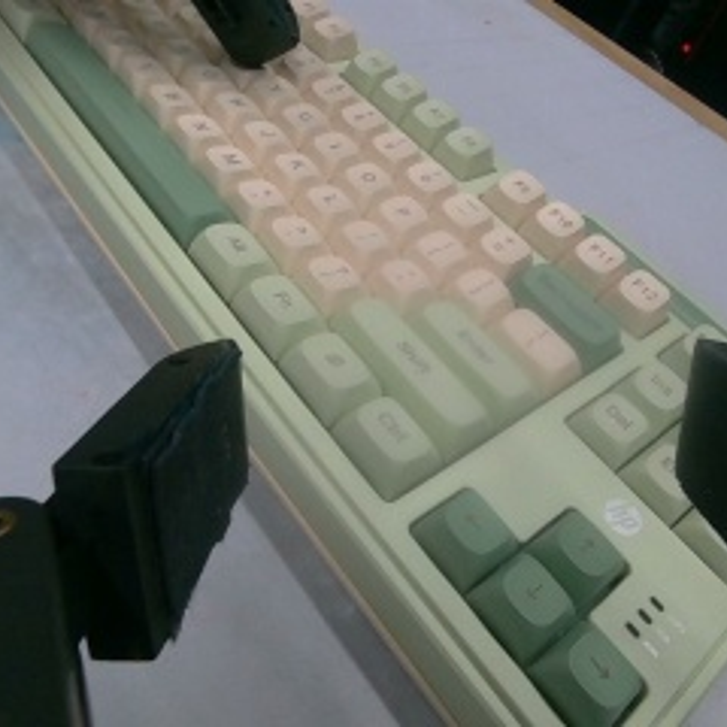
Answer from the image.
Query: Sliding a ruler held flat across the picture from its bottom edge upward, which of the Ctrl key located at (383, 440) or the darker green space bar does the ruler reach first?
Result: the Ctrl key
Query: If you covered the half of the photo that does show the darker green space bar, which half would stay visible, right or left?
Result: right
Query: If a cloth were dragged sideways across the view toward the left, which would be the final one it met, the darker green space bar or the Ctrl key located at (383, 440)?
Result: the darker green space bar
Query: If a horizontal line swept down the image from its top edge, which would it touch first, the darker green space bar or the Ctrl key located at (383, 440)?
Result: the darker green space bar
